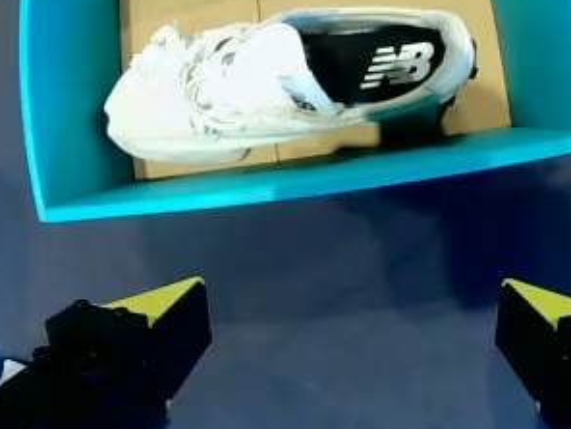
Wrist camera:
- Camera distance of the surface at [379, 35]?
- 26.2 centimetres
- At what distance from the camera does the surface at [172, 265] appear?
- 39.8 centimetres
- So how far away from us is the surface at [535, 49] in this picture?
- 23.5 centimetres
